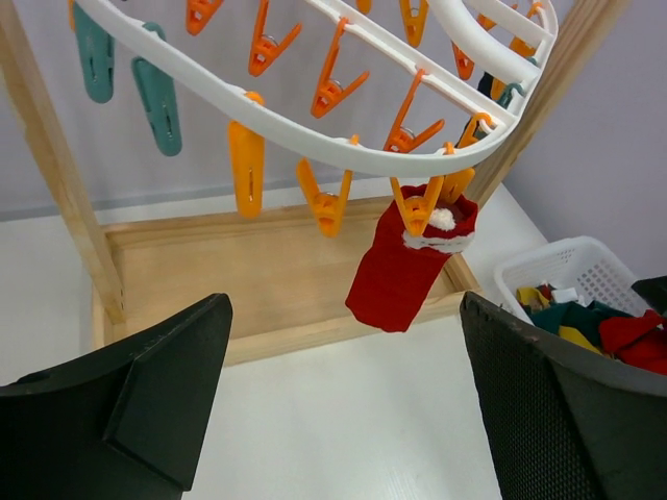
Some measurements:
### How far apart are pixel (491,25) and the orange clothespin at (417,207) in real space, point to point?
22.2 cm.

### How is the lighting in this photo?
The scene is evenly and fairly brightly lit, without harsh shadows.

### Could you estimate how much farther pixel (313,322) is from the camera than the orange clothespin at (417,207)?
35.2 cm.

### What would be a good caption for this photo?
A red fabric item with a white band hangs from a white drying rack fitted with colorful clothespins.

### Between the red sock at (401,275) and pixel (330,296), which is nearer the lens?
The red sock at (401,275).

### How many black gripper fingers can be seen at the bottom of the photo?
There are two black gripper fingers.

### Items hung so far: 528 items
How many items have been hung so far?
528 items

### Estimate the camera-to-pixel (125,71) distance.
54.3 cm.

